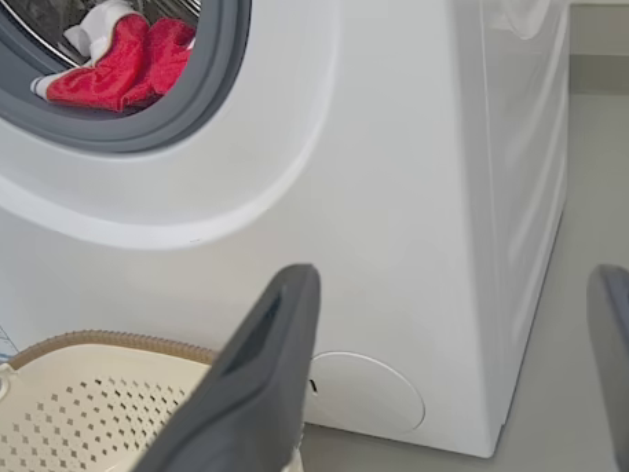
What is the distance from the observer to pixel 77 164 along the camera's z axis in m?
0.561

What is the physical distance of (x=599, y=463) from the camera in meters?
0.545

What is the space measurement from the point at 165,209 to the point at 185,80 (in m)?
0.126

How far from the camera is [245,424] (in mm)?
73

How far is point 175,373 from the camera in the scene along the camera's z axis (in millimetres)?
596

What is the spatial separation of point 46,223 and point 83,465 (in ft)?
0.748

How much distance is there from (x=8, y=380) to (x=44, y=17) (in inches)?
12.18

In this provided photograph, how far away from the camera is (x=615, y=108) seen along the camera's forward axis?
99.3 centimetres

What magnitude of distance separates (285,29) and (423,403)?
1.006 ft

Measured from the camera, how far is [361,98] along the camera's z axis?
378 mm

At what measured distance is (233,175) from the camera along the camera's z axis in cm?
49.0

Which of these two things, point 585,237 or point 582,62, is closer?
point 585,237

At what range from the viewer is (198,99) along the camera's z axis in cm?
46.1

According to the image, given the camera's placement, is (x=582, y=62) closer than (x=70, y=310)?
No

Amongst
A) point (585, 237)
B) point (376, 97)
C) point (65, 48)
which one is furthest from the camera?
point (585, 237)

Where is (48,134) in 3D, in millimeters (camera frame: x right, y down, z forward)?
(-204, -81, 556)

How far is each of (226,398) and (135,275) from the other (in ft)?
1.748

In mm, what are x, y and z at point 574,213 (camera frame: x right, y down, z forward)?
(324, -26, 807)

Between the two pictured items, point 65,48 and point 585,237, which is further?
point 585,237

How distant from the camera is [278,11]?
15.40 inches

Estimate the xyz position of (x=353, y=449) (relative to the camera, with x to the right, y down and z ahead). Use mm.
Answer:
(36, 188, 617)

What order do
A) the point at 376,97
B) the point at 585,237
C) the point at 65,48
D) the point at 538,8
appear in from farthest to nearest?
the point at 585,237, the point at 65,48, the point at 538,8, the point at 376,97

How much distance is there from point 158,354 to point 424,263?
26.3 cm
